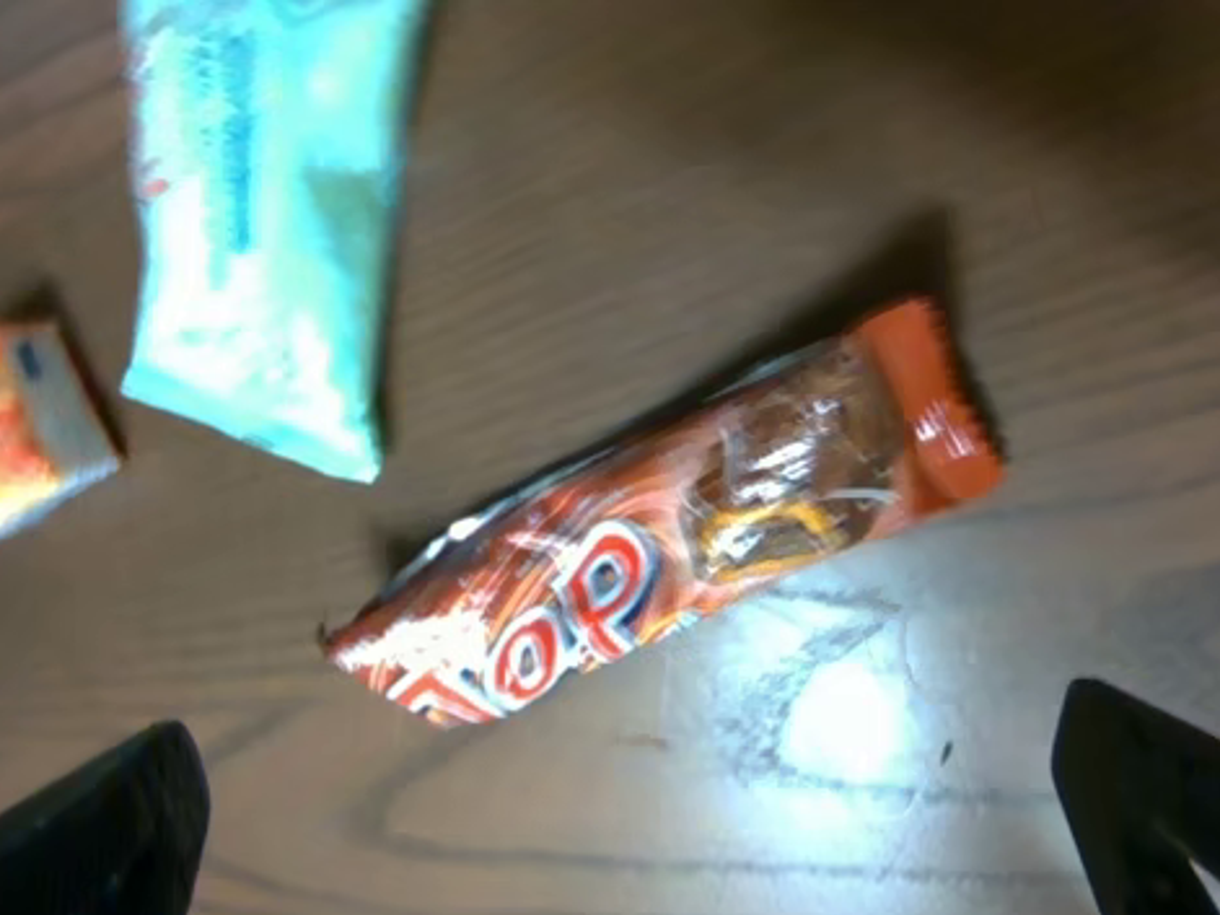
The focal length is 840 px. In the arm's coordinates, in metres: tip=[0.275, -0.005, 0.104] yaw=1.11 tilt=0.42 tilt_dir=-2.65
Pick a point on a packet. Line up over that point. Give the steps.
Packet: pixel (835, 449)
Going straight down, the gripper lands at: (753, 555)
Error right in the image ≈ 0.016 m
Error up in the image ≈ 0.024 m
Image right, in the arm's axes = (cos(yaw), sin(yaw)) = (cos(1.11), sin(1.11)) = (0.445, 0.896)
Image up, in the arm's axes = (-sin(yaw), cos(yaw)) = (-0.896, 0.445)
Move = error right × image right + error up × image up = 0.016 × (0.445, 0.896) + 0.024 × (-0.896, 0.445) = (-0.014, 0.025) m
Target = tip + move = (0.275, -0.005) + (-0.014, 0.025) = (0.261, 0.020) m
Distance to move = √((-0.014)² + 0.025²) = 0.029 m
Lined up already (within 0.02 m)? 0.029 ≥ 0.02, so no
